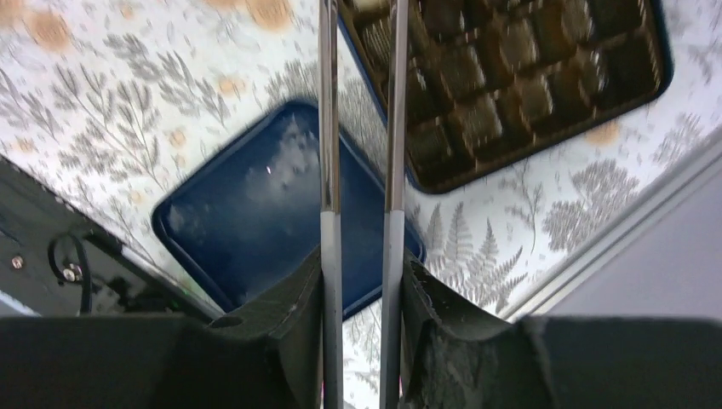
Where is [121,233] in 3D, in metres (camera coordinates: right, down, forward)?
(-0.220, 0.022, 0.331)

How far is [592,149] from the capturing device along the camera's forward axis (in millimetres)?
307

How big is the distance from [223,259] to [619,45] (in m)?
0.353

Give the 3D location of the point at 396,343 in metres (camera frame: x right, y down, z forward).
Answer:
(0.010, 0.041, 0.112)

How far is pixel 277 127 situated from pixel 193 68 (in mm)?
79

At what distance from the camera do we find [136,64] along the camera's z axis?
0.944 ft

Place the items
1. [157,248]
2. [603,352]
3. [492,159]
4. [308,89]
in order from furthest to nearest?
[157,248] > [308,89] > [492,159] > [603,352]

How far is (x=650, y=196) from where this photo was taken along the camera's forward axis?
1.069ft

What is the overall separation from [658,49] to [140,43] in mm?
366

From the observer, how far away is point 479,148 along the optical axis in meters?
0.295

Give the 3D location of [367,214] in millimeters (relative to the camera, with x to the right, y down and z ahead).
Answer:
(2, 5, 323)

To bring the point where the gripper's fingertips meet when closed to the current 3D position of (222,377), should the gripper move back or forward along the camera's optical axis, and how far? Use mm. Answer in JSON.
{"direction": "back", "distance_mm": 107}

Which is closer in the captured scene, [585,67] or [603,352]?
[603,352]

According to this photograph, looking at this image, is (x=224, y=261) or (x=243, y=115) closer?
(x=243, y=115)

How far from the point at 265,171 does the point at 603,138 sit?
0.932 ft

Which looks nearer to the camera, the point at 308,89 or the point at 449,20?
the point at 449,20

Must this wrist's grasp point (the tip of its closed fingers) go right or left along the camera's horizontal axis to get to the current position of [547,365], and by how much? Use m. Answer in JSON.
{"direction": "right", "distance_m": 0.017}

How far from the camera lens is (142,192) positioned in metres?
0.319

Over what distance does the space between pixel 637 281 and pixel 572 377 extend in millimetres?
414

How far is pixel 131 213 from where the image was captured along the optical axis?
325 mm

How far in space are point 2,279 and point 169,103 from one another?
238mm

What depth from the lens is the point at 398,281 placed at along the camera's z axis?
0.107 meters

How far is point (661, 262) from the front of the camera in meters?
0.347

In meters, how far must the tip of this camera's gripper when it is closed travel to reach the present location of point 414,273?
0.044

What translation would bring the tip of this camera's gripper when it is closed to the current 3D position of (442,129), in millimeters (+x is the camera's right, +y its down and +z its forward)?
(64, -82, 150)

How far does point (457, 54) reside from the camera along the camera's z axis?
280 millimetres

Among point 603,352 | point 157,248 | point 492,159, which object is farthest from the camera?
point 157,248
